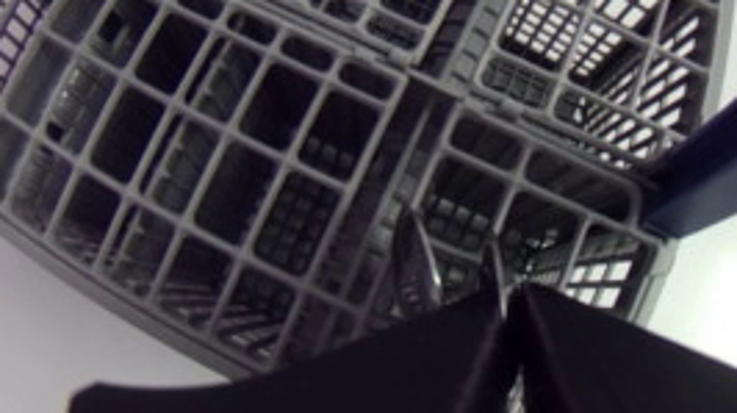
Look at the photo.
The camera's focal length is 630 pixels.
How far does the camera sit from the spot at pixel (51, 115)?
It's about 13.3cm away.
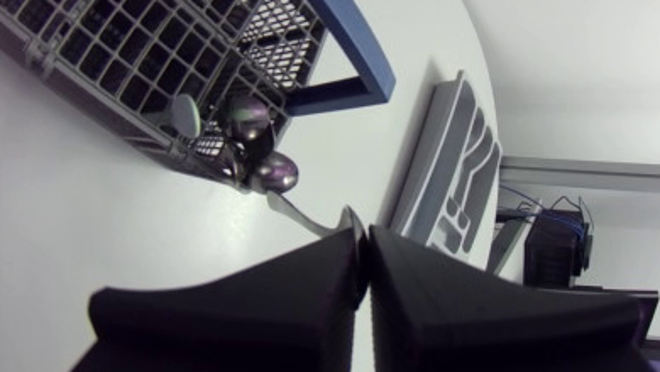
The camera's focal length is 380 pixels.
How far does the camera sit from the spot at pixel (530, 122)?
It's about 108.1cm away.
